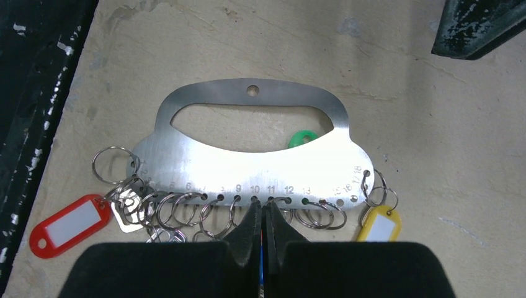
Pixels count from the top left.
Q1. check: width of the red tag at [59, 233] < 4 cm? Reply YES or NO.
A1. YES

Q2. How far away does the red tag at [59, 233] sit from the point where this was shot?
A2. The depth of the red tag at [59, 233] is 15.8 cm.

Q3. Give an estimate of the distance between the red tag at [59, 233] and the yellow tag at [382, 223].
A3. The Euclidean distance from the red tag at [59, 233] to the yellow tag at [382, 223] measures 19.8 cm.

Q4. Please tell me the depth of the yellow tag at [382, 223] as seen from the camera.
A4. The yellow tag at [382, 223] appears at a camera distance of 17.2 cm.

